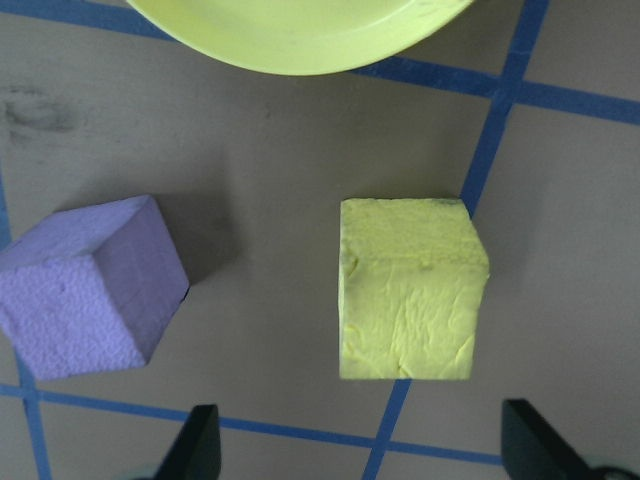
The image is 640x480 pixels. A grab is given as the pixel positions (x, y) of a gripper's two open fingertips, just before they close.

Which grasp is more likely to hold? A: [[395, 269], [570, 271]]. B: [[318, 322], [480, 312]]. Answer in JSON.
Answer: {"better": "B", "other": "finger_hits_object"}

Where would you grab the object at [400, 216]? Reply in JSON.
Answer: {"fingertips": [[317, 256], [482, 312]]}

